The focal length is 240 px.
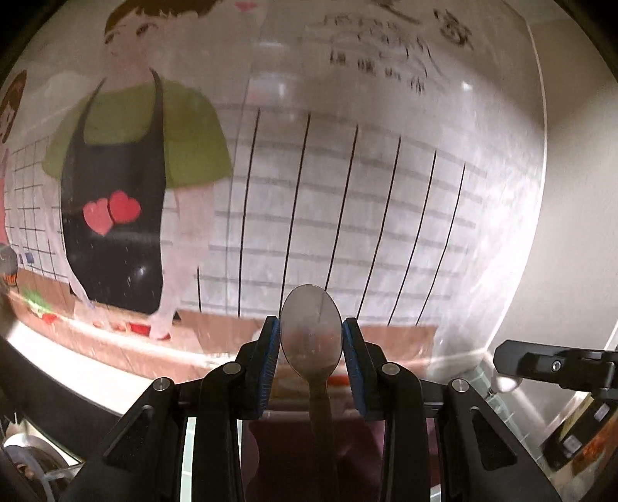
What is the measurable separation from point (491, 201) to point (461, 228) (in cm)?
5.9

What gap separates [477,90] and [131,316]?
472 mm

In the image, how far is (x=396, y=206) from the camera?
20.3cm

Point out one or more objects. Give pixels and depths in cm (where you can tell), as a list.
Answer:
- wall poster [347, 193]: 19.5 cm
- large metal spoon [311, 328]

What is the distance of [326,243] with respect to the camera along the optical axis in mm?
209

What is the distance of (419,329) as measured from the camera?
262mm

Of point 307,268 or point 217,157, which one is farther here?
point 307,268

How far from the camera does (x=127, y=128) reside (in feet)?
0.473

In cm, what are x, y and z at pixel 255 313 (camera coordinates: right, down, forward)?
(-5.4, 5.2, 22.7)

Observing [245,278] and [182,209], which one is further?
[245,278]

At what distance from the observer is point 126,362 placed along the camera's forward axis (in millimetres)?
220

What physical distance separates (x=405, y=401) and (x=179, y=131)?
0.229 m

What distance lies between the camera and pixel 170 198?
17.7 centimetres

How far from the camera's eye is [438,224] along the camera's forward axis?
8.47 inches

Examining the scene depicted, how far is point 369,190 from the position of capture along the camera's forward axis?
0.196m

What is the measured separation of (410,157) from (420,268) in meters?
0.114

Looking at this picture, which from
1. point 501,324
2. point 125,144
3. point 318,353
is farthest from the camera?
point 501,324

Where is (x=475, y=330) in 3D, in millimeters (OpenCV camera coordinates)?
(251, 105, 285)
